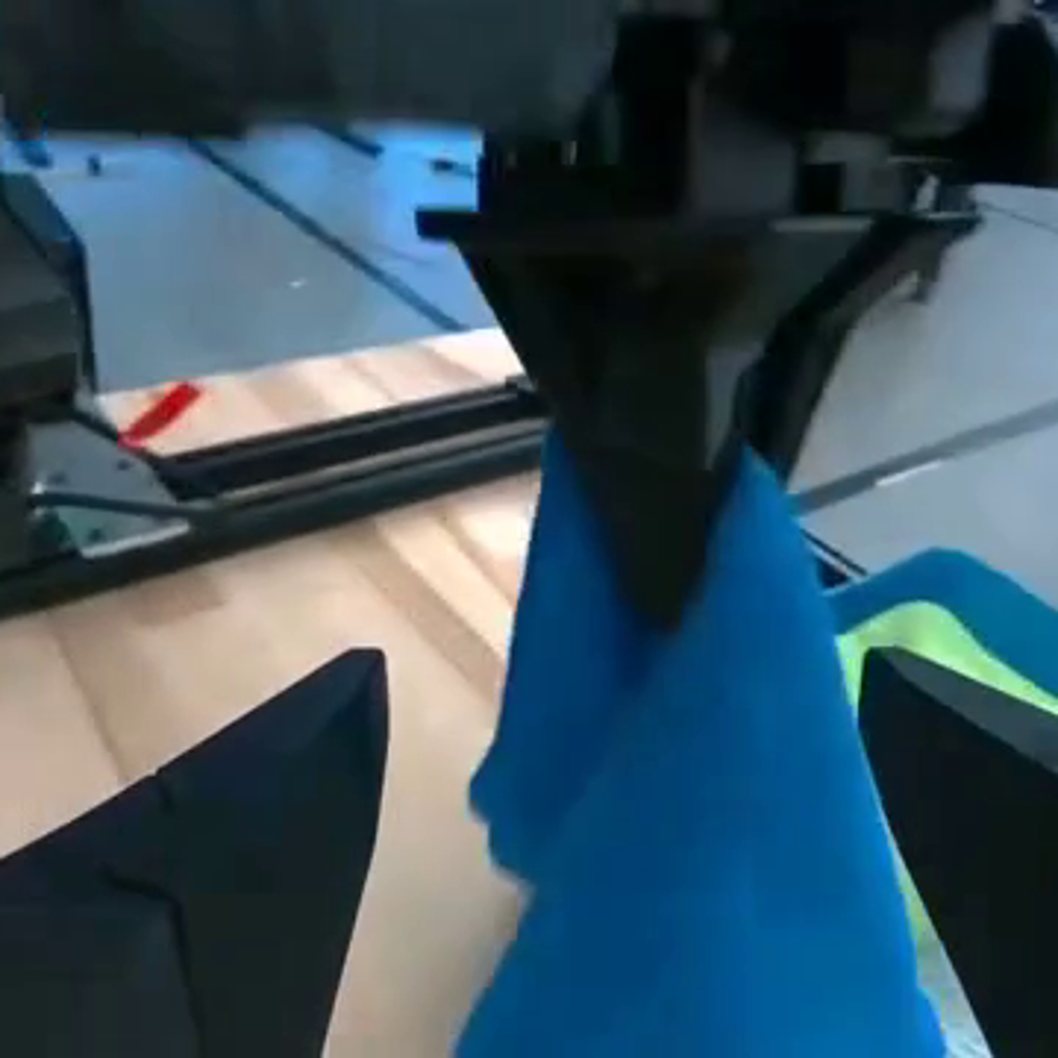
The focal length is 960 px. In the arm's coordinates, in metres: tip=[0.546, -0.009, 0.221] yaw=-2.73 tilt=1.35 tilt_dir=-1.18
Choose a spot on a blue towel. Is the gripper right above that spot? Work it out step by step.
Blue towel: pixel (697, 768)
Going straight down, the gripper lands: below the picture
Error right in the picture ≈ 0.017 m
Error up in the picture ≈ 0.025 m
Picture right, in the arm's axes = (cos(yaw), sin(yaw)) = (cos(-2.73), sin(-2.73)) = (-0.916, -0.400)
Picture up, in the arm's axes = (-sin(yaw), cos(yaw)) = (0.400, -0.916)
Move = error right × picture right + error up × picture up = 0.017 × (-0.916, -0.400) + 0.025 × (0.400, -0.916) = (-0.006, -0.030) m
Goal = tip + move = (0.546, -0.009) + (-0.006, -0.030) = (0.540, -0.039) m
Distance to move = √((-0.006)² + (-0.030)²) = 0.031 m
Lined up (within 0.02 m)? 0.031 ≥ 0.02, so no
